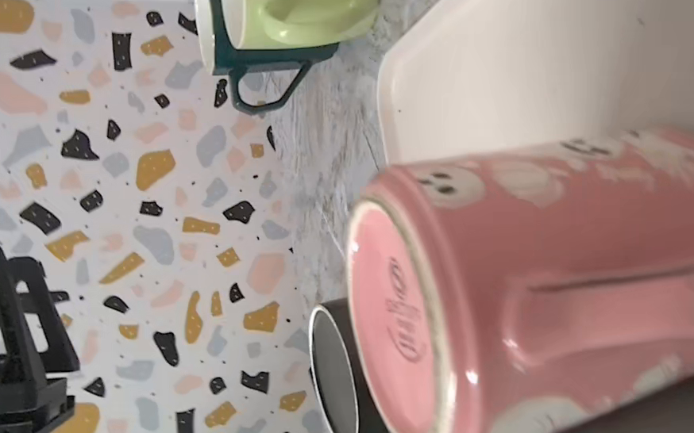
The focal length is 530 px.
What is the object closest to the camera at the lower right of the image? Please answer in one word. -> Mug
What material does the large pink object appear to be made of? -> Glazed ceramic
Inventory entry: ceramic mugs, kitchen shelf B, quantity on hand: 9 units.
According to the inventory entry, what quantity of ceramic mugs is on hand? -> The quantity of ceramic mugs on hand is 9 units.
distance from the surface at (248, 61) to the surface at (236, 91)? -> ~2.6 cm
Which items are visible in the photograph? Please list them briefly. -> Pink, green and dark mugs, a white container, a speckled surface, and part of a black gripper
